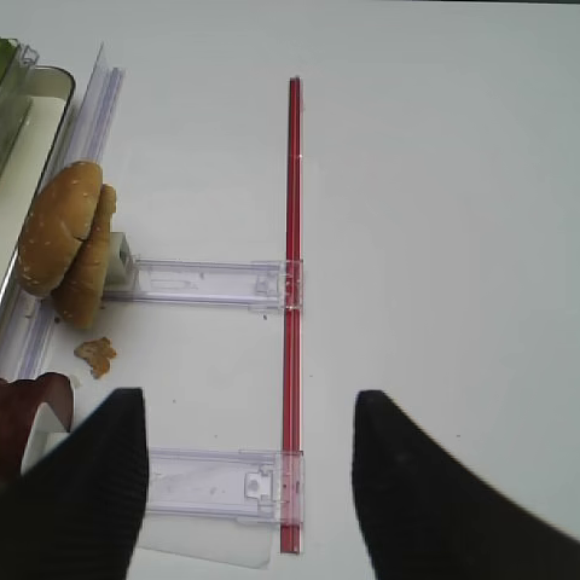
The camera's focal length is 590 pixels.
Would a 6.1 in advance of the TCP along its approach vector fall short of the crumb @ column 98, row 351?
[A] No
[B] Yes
B

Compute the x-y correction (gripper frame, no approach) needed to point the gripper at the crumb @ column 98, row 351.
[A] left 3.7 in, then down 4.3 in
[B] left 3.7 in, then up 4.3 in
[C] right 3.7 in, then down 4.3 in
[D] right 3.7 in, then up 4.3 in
A

